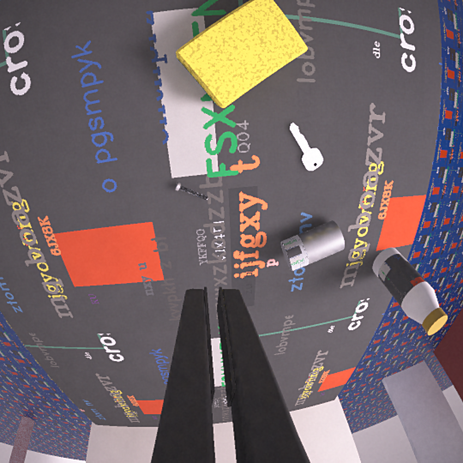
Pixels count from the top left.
<question>Going by the picture from the wrist, should the gripper shift up or shift down to point at the sponge at [241, 50]?</question>
<answer>up</answer>
<question>how much do we shift the wrist sideways to center the fingers on the key at [308, 153]
Answer in mm.</question>
<answer>102 millimetres to the right</answer>
<question>The sponge at [241, 50] sideways from the fingers: how far? Answer in mm.</question>
<answer>29 millimetres to the right</answer>
<question>Compute the distance between the fingertips and the bottle at [409, 290]. Answer in mm.</question>
<answer>about 279 millimetres</answer>
<question>how far should the hand go to the side and up or down to be in front of point [363, 79]
Answer in mm.</question>
<answer>155 millimetres to the right; 99 millimetres up</answer>
<question>Along the gripper's forward direction, how far do the fingertips have left to the key at [308, 153]? Answer in mm.</question>
<answer>about 162 millimetres</answer>
